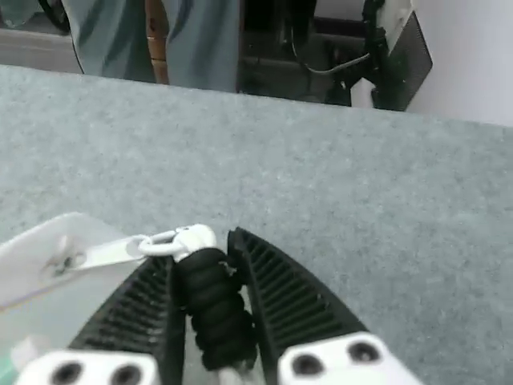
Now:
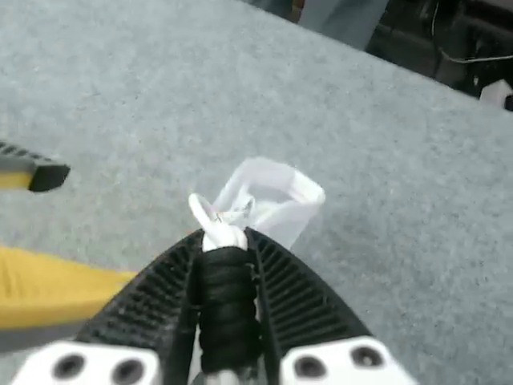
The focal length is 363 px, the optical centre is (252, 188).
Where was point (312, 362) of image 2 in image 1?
on the gripper
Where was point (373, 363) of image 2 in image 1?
on the gripper
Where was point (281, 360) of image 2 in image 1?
on the gripper
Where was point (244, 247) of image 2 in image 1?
moved
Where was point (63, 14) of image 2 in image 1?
out of view
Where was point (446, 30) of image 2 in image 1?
[306, 49]
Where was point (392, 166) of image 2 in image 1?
[253, 188]
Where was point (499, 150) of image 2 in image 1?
[345, 143]
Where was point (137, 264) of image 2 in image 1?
out of view
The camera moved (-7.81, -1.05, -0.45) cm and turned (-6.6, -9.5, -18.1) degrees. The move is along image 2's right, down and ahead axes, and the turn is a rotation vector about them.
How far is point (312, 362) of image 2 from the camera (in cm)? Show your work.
Match in image 1: it moves with the camera, so can't triangulate
Depth ~ 7.8 cm
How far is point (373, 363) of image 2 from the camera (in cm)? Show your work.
Match in image 1: it moves with the camera, so can't triangulate
Depth ~ 7.8 cm
